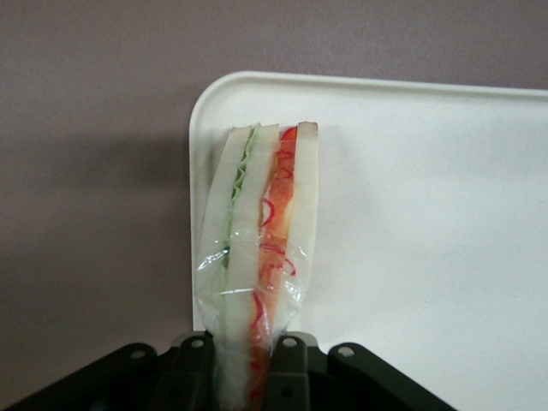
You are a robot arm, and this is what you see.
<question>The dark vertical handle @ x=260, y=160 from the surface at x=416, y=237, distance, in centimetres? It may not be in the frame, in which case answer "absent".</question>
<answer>absent</answer>
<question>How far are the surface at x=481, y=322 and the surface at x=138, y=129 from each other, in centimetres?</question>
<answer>26.9</answer>
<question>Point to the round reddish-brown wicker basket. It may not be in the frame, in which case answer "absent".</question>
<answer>absent</answer>
